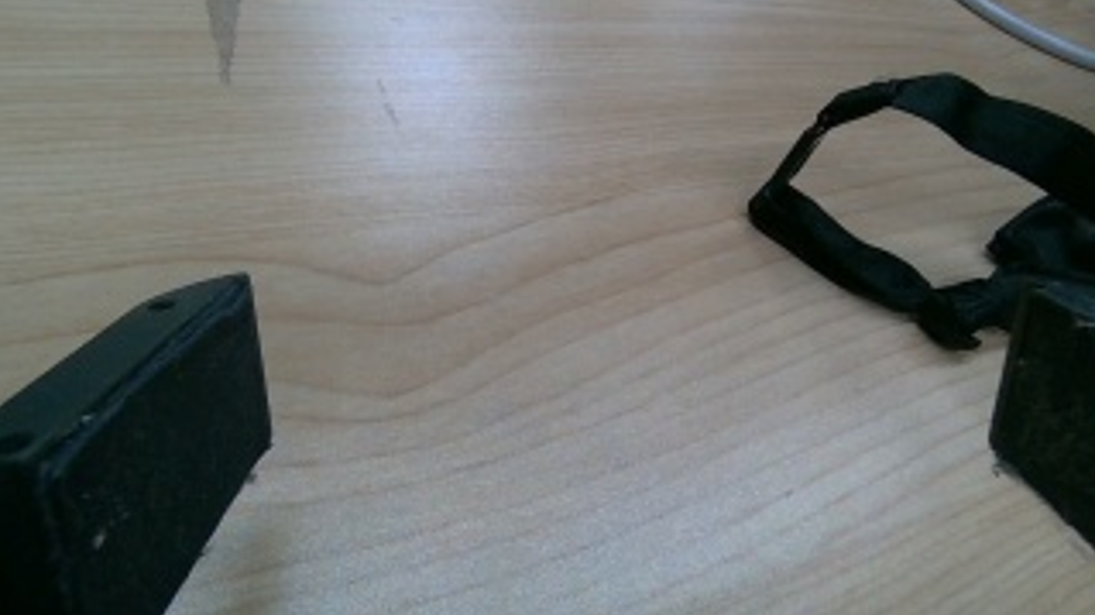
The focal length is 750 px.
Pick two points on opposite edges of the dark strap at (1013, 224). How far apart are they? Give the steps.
True size ≈ 5.2 cm
Edges: (943, 345), (1071, 126)
Size in pixels = √((1071 - 943)² + (345 - 126)²) = 254 px
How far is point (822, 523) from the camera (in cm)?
12.9
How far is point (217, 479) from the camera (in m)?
0.076
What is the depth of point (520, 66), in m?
0.197
